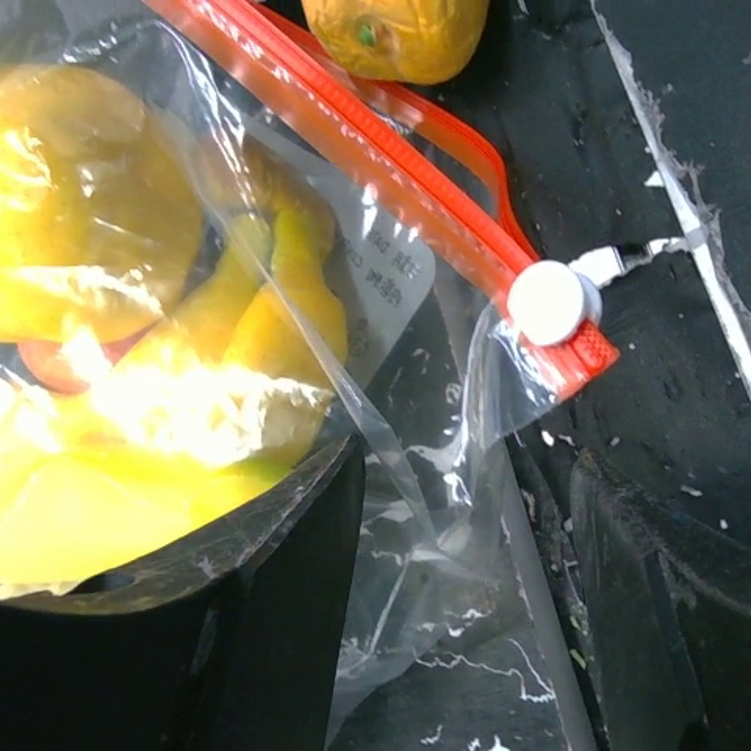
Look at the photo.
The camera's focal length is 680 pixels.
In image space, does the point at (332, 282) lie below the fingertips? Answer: No.
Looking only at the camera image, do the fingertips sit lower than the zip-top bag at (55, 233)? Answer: Yes.
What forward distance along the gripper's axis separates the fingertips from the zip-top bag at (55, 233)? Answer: About 59 mm, forward only.
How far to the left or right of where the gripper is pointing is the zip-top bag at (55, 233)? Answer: Best guess: 107 mm to the left.
